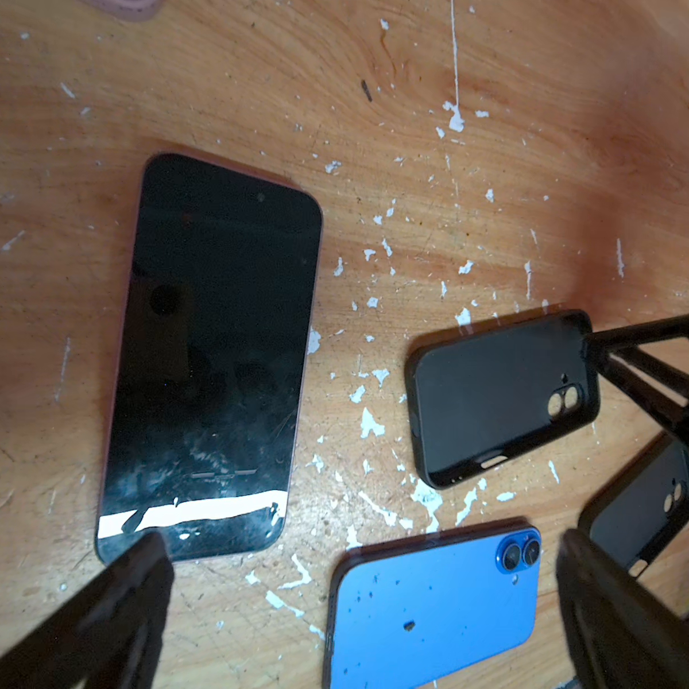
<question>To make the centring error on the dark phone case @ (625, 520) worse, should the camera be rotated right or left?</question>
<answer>left</answer>
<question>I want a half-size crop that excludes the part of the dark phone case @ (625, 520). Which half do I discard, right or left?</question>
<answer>right</answer>
